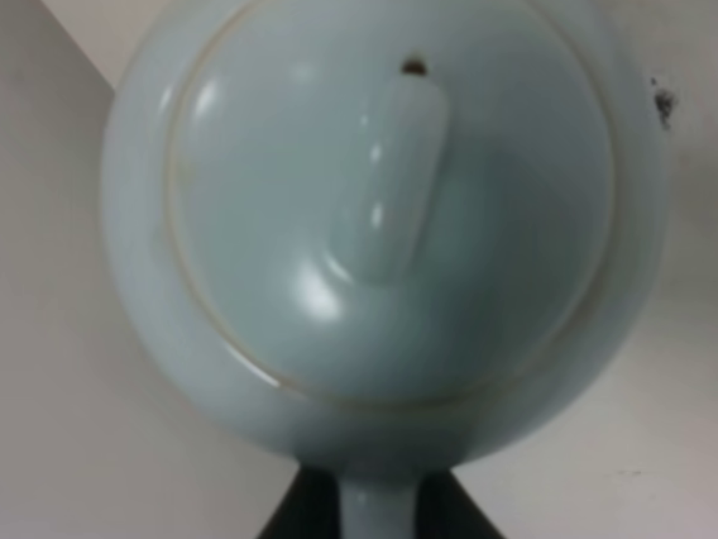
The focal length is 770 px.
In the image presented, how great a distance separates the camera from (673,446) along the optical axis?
9.04 inches

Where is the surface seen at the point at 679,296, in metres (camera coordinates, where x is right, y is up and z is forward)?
(0.080, -0.007, 0.194)

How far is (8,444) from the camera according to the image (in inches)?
12.15

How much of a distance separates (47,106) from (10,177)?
0.124ft

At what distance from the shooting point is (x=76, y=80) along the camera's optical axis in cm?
35.8

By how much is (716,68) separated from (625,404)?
11.3cm

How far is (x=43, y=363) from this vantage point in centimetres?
32.1

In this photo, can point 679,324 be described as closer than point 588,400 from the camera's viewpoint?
Yes

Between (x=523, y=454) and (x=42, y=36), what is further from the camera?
(x=42, y=36)

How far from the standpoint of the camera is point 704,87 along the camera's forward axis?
0.515 ft

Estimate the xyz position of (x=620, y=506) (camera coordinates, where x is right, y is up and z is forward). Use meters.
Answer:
(0.089, -0.081, 0.265)

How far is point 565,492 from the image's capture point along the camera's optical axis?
28.2 cm

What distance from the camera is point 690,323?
0.646ft

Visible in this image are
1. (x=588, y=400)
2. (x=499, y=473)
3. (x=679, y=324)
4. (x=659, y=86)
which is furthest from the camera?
(x=499, y=473)

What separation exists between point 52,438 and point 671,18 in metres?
0.276

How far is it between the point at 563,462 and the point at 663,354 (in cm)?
7.6

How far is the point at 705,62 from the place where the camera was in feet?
0.504

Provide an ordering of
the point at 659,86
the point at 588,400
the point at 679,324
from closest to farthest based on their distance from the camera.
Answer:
1. the point at 659,86
2. the point at 679,324
3. the point at 588,400

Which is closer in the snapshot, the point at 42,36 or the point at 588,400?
the point at 588,400

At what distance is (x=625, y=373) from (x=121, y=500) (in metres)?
0.217

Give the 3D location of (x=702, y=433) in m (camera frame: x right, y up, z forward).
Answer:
(0.096, -0.046, 0.219)

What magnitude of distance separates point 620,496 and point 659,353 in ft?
0.242

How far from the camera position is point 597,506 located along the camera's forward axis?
0.899ft
